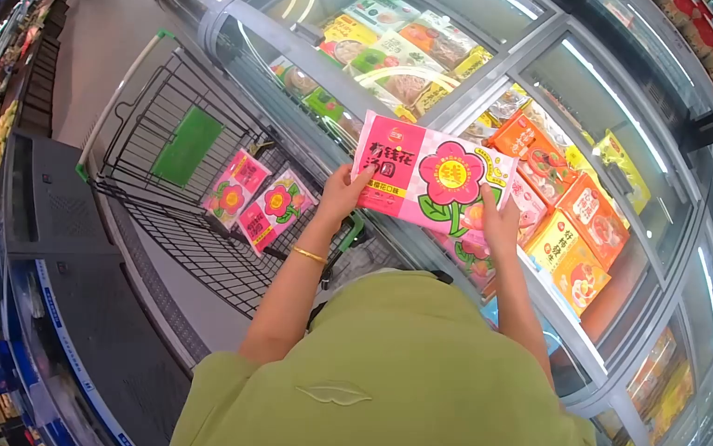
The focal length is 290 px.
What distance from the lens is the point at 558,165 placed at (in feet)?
2.23

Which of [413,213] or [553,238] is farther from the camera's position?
[553,238]

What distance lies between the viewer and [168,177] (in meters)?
0.84

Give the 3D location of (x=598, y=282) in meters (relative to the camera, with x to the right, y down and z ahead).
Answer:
(0.686, 0.171, 0.582)

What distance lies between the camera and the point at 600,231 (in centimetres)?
60.7

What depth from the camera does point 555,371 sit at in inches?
21.64

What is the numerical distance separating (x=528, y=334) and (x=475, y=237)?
0.18 meters

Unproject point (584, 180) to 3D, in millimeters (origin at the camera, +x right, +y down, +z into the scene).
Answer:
(675, -130, 643)

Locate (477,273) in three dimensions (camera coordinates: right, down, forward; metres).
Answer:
(0.333, 0.139, 0.734)

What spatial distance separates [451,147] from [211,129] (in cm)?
81.1

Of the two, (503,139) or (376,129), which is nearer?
(376,129)

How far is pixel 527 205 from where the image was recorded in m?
0.69

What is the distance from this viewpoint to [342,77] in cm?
51.3

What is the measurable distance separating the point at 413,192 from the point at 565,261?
512 millimetres

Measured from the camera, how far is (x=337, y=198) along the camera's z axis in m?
0.44

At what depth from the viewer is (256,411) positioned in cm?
14.5

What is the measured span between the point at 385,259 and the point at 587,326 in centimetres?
97.6

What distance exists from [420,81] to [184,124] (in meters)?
0.77

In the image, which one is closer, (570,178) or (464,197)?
(464,197)

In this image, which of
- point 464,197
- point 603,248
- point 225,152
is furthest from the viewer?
point 225,152

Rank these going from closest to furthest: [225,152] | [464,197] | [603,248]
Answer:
[464,197] → [603,248] → [225,152]

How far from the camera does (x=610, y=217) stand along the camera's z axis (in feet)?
2.01

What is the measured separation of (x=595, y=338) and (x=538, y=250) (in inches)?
12.45
